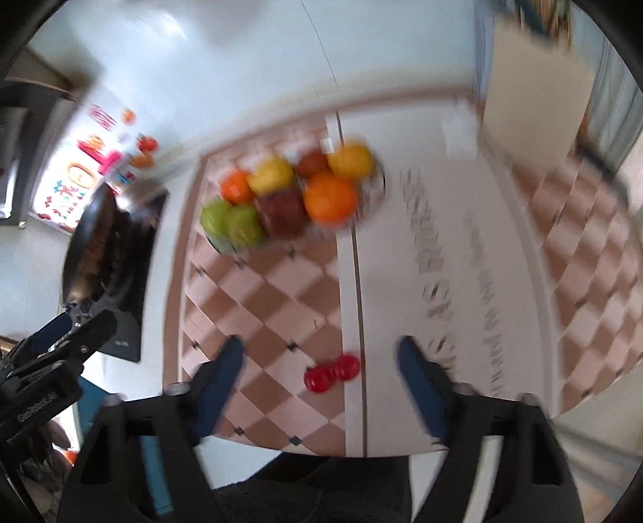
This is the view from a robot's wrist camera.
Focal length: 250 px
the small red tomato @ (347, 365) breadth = 31 mm.
